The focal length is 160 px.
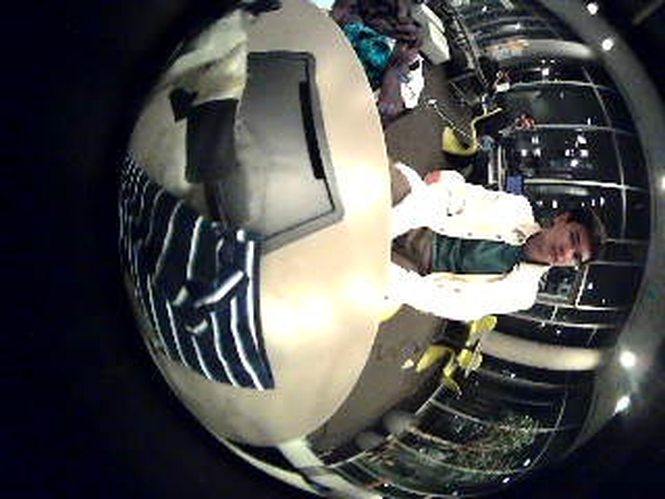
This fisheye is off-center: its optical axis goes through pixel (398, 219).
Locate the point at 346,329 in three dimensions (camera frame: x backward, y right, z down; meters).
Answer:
(-0.188, -0.076, 0.157)

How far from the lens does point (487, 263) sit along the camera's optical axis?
487mm

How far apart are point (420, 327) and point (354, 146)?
7.162 ft

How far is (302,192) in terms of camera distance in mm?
146

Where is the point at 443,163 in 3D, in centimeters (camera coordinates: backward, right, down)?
(-193.1, 58.3, -74.0)

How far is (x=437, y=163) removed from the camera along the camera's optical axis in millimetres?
1812

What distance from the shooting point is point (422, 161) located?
1.586m

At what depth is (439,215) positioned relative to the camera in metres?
0.531

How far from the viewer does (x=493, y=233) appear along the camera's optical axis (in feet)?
1.599

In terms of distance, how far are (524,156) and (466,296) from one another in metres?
3.967

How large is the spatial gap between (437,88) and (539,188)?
2885mm

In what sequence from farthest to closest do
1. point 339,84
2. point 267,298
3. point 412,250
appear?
1. point 412,250
2. point 339,84
3. point 267,298

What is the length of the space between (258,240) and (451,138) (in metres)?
2.250

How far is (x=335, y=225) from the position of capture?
17.9 centimetres

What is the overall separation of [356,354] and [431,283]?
0.307 meters

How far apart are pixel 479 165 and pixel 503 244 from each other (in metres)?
2.095

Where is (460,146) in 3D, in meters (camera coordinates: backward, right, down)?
(-1.922, 0.832, -0.996)

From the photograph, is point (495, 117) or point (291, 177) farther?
point (495, 117)

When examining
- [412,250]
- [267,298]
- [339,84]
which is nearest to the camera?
[267,298]

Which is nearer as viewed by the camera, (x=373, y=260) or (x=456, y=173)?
(x=373, y=260)

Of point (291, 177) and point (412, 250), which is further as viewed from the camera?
point (412, 250)

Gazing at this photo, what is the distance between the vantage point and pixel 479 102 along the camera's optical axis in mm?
2392

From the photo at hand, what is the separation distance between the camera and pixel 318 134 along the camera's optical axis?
0.150m
